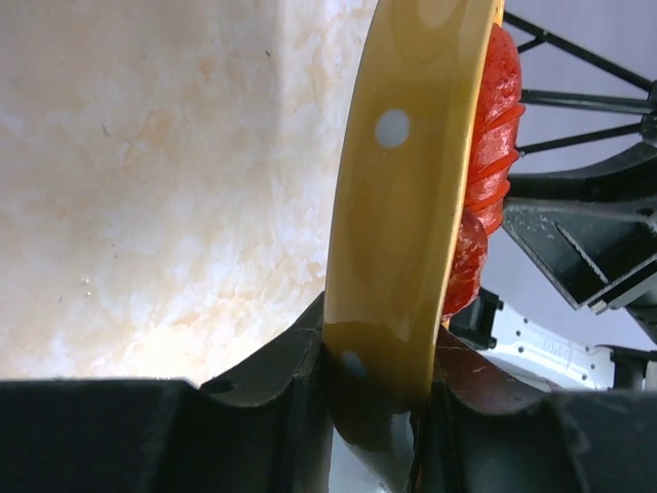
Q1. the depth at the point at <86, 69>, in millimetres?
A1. The camera is 189 millimetres from the point at <86, 69>.

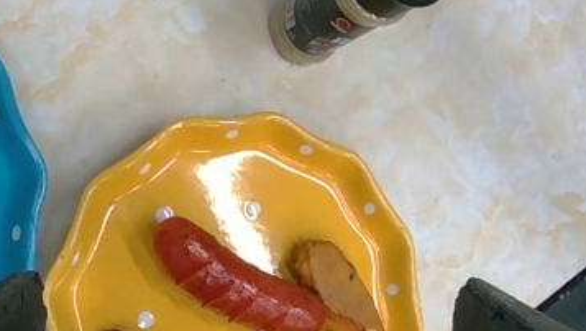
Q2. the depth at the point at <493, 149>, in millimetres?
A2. The camera is 448 millimetres from the point at <493, 149>.

